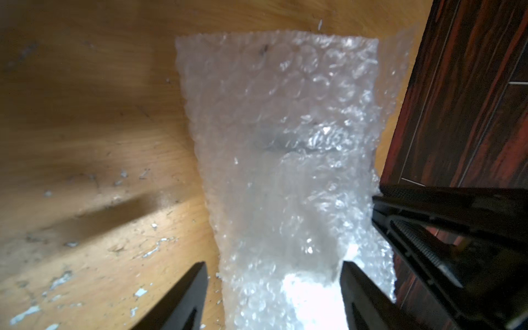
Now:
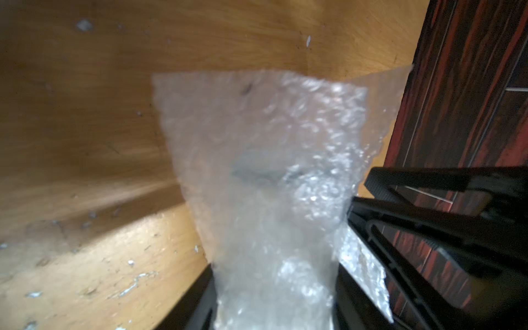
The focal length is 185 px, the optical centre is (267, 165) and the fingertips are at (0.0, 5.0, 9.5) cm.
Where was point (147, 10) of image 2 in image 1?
out of view
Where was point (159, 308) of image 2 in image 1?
[177, 275]
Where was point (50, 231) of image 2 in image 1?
[87, 185]
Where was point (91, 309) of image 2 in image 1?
[118, 266]
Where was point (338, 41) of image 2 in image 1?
[347, 28]
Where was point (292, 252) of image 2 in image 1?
[303, 216]
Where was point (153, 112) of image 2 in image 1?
[177, 77]
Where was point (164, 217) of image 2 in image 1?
[184, 185]
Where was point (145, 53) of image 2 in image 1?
[175, 22]
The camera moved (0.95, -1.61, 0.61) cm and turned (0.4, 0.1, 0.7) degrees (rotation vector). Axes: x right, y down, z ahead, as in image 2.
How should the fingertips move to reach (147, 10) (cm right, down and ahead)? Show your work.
In image 1: out of view, so can't triangulate
Estimated depth ≈ 7.9 cm
Right of the camera ≈ -5.1 cm
Down from the camera ≈ -6.2 cm
Offset = (right, down, depth) - fingertips = (-5.1, -6.2, 7.9) - (0.0, 5.0, 9.5) = (-5.1, -11.2, -1.6) cm
Between the fingers? no
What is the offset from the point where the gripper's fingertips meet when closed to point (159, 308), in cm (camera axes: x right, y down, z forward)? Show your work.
In image 1: (177, 275)
Lens distortion: small
Without the rotation = (177, 275) rotated by (-0.4, -0.1, -0.7) degrees = (178, 278)
Disparity in y = 278 - 308 = -30 px
Pixels from centre = 278 - 165 = 113 px
Depth = (focal length * move down - pixels from centre * move ahead) / disparity = (185 * (-1.61) - 113 * 0.61) / (-30) = (-297.85 - 68.93) / (-30) = -366.78 / (-30) = 12.2 cm
Right of the camera ≈ -7.1 cm
Down from the camera ≈ 8.8 cm
Offset = (right, down, depth) - fingertips = (-7.1, 8.8, 12.2) - (0.0, 5.0, 9.5) = (-7.1, 3.8, 2.7) cm
Between the fingers? no
